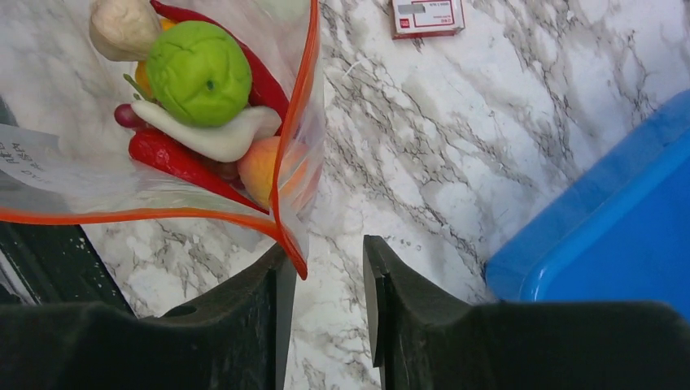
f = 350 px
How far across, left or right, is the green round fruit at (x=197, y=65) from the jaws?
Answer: left: 84 millimeters
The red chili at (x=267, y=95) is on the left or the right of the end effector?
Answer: left
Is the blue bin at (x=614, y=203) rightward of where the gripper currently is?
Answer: yes
